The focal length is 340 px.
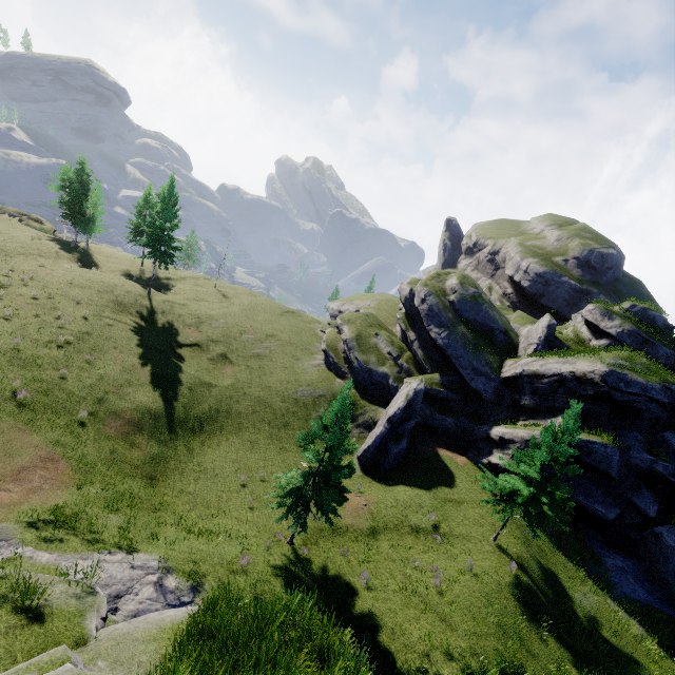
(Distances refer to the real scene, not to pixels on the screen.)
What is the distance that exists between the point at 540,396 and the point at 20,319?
4301cm

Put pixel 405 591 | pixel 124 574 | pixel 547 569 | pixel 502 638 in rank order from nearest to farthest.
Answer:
1. pixel 124 574
2. pixel 502 638
3. pixel 405 591
4. pixel 547 569

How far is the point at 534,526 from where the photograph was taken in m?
19.1

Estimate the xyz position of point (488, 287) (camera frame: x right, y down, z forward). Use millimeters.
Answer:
(27018, -8943, 60250)

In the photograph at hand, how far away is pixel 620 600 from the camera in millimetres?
20891

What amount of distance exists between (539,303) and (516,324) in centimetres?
831

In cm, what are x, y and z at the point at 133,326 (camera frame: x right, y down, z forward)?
(-2224, -121, 3678)

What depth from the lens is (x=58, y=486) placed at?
56.4 ft

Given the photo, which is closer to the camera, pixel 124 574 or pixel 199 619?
pixel 199 619

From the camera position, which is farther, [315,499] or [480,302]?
[480,302]

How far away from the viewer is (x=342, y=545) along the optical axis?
21.2 meters

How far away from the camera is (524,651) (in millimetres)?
16109

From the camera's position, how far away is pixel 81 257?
4744 cm

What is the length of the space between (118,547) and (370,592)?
1279 centimetres

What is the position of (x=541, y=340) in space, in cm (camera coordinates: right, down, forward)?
(1897, 25, 3138)

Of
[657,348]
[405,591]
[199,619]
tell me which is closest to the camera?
[199,619]

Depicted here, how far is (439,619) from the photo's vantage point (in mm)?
16875

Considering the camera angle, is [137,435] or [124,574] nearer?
[124,574]

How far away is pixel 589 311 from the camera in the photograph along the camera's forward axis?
32875 millimetres

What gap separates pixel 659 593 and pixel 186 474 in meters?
33.4

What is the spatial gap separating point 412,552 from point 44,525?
63.9ft

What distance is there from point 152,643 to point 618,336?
3781 cm

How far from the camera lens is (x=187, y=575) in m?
14.3
